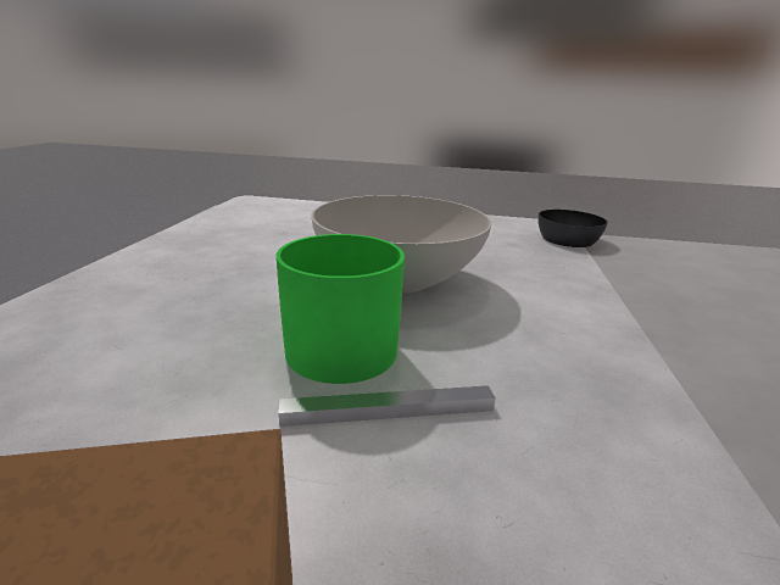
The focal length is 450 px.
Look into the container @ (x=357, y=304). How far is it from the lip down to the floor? 5 centimeters
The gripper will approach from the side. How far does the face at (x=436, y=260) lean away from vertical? 21°
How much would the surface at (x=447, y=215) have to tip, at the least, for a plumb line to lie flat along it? 18°
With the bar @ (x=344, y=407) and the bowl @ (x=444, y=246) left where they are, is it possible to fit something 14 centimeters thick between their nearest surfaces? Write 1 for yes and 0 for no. 0
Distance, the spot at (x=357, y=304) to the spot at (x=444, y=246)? 9 centimeters
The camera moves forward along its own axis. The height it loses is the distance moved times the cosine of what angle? 65°
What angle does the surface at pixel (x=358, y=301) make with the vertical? 1°
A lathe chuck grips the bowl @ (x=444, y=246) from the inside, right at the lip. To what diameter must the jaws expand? 12 centimeters
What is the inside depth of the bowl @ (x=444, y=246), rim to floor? 5 centimeters
